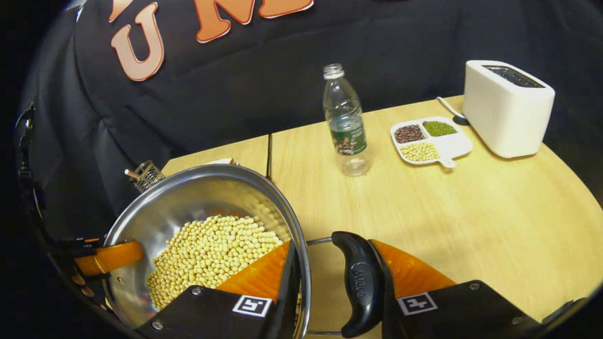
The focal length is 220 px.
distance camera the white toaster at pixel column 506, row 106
The camera is 21.9 centimeters from the white toaster at pixel column 506, row 106.
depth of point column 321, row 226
Depth: 33.8 centimeters.
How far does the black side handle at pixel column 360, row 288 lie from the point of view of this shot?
Roughly 8.7 centimeters from the viewpoint.
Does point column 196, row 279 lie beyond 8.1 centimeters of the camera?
Yes.
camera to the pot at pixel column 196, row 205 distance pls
The camera is 25.9 centimeters from the pot at pixel column 196, row 205.
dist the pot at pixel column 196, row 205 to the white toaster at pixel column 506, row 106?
That's roughly 50.1 centimeters.
